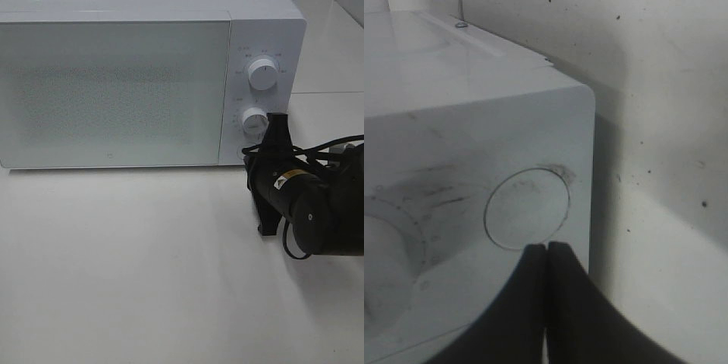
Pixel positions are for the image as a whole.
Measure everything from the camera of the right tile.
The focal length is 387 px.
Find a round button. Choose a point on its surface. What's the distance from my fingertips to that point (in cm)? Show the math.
Where the fingertips would meet: pixel (545, 272), depth ≈ 12.0 cm
Round button: pixel (527, 205), depth ≈ 14.7 cm
Forward = object depth - fingertip depth = 14.7 - 12.0 = 2.7 cm
Right of the fingertips ≈ -0.6 cm
Down from the fingertips ≈ -1.9 cm
Total distance = √(forward² + right² + down²) = √(2.7² + (-0.6)² + (-1.9)²) = 3.4 cm
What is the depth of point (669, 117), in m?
0.134
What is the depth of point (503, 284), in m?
0.158
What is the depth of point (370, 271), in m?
0.110
